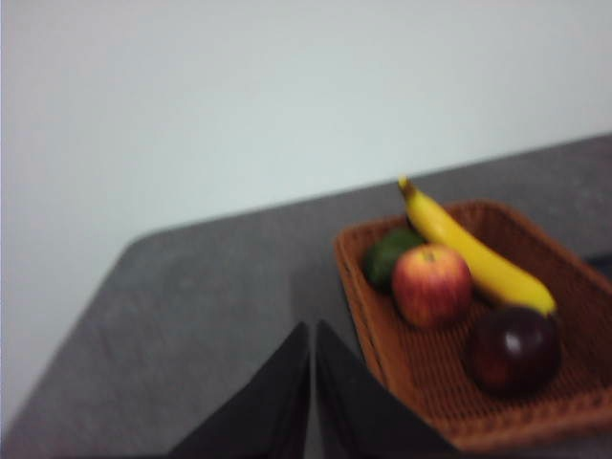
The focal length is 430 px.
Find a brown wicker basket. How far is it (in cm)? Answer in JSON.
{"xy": [415, 362], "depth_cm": 36.3}
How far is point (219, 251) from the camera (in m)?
0.65
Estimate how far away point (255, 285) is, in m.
0.54
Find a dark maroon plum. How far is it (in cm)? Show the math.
Position in the image: (513, 348)
Edge pixels: (513, 305), (513, 395)
Span in the image = 395 - 305 = 90 px
Real span: about 6.1 cm
Depth = focal length * real span / span in the image = 430 * 6.1 / 90 = 29.1 cm
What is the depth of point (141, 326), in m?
0.51
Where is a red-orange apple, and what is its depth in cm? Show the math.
Position in the image: (432, 277)
Edge pixels: (431, 244), (431, 327)
Span in the image = 327 - 244 = 83 px
Real span: about 7.4 cm
Depth = focal length * real span / span in the image = 430 * 7.4 / 83 = 38.3 cm
